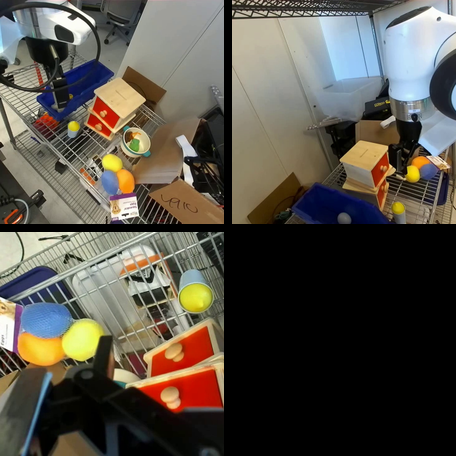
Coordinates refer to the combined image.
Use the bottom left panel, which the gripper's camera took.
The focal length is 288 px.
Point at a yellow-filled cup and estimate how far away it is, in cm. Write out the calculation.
Position in the image: (195, 297)
Opposite edges: (179, 291), (212, 291)
Span in the image = 212 - 179 = 33 px
True span ~ 4.6 cm
Distance = focal length * true span / span in the image = 288 * 4.6 / 33 = 40.1 cm
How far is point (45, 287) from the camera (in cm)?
48.9
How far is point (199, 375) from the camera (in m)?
0.387
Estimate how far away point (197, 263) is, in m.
1.112
